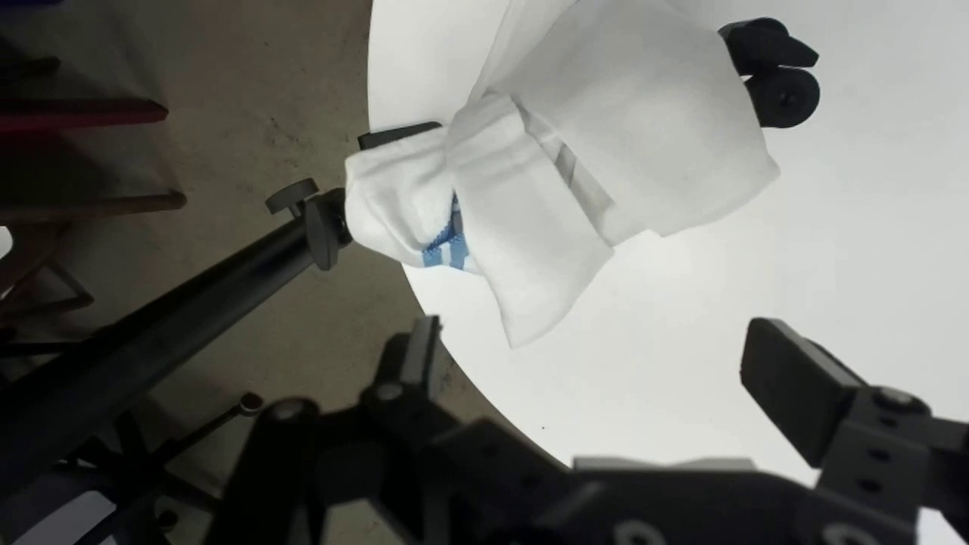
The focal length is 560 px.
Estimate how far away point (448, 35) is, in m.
0.51
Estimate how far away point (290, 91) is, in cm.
132.3
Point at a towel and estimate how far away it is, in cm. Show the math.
Position in the image: (603, 146)
Edge pixels: (411, 264), (729, 57)
Size in the image = sqrt((729 - 411)**2 + (264 - 57)**2) = 379 px
Actual size ~ 16.8 cm
Distance from the camera = focal length * actual size / size in the image = 560 * 16.8 / 379 = 24.8 cm
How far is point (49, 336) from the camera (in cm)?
178.4
